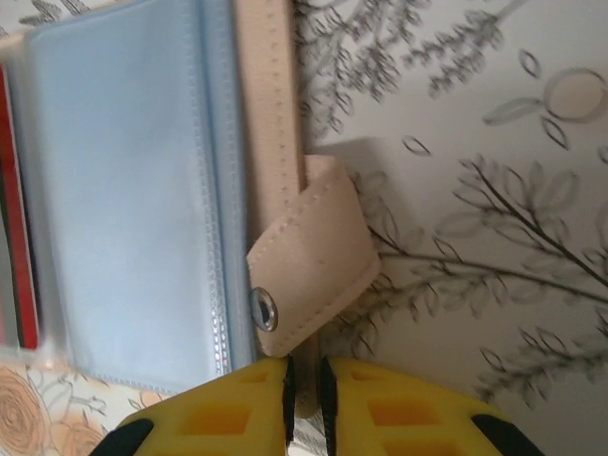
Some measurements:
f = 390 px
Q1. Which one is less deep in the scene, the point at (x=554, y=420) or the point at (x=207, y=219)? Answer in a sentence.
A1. The point at (x=554, y=420) and the point at (x=207, y=219) differ in depth, and the closer of them is the point at (x=554, y=420).

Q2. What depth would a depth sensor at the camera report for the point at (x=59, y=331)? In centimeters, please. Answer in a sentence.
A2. The point at (x=59, y=331) appears at a camera distance of 13 centimeters.

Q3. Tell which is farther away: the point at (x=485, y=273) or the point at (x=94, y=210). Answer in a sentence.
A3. Of the point at (x=485, y=273) and the point at (x=94, y=210), the camera is farther from the point at (x=94, y=210).

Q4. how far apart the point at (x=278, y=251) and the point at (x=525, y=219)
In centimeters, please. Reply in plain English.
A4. Straight-line distance, the point at (x=278, y=251) to the point at (x=525, y=219): 5 centimeters.

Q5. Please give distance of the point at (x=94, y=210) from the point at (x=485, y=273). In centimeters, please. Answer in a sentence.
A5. As the crow flies, the point at (x=94, y=210) to the point at (x=485, y=273) is 11 centimeters.

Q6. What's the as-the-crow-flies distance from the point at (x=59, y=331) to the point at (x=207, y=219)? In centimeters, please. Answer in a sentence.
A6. The point at (x=59, y=331) and the point at (x=207, y=219) are 8 centimeters apart.

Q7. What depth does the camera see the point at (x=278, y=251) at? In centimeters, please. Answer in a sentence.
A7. Measured from the camera, the point at (x=278, y=251) is 8 centimeters away.

